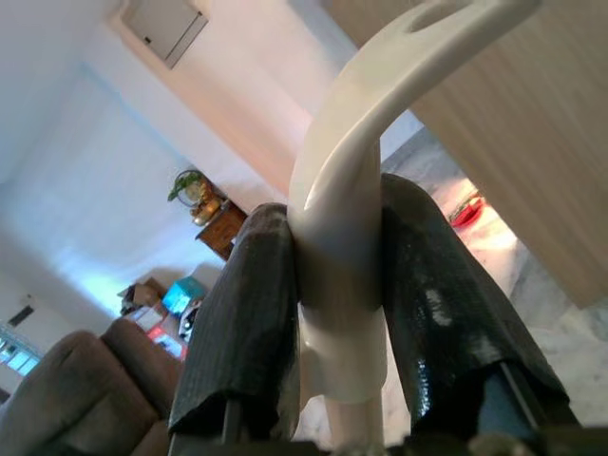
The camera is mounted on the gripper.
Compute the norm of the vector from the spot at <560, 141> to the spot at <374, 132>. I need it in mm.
around 925 mm
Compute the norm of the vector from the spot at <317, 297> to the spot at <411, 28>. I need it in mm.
around 56 mm
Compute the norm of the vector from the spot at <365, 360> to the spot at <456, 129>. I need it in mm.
around 812 mm
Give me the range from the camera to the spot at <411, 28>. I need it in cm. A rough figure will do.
around 7 cm
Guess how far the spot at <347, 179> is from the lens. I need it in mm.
around 67 mm
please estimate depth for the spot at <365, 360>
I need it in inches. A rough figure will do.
around 4 in
